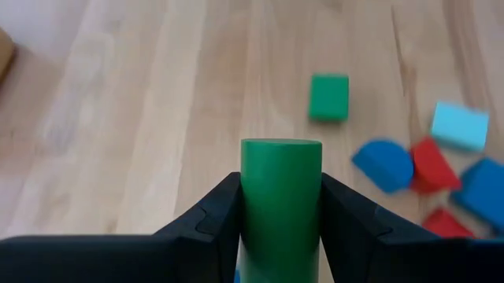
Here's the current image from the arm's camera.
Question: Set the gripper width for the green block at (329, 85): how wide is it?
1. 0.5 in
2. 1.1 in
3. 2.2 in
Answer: 2

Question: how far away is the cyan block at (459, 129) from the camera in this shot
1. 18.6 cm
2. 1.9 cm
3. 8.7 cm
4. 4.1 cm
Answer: 1

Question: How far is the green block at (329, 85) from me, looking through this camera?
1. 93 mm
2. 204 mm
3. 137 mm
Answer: 2

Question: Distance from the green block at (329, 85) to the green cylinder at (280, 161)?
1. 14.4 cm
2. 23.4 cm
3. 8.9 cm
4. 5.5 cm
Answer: 1

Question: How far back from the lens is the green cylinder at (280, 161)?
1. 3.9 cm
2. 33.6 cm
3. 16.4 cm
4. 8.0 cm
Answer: 4

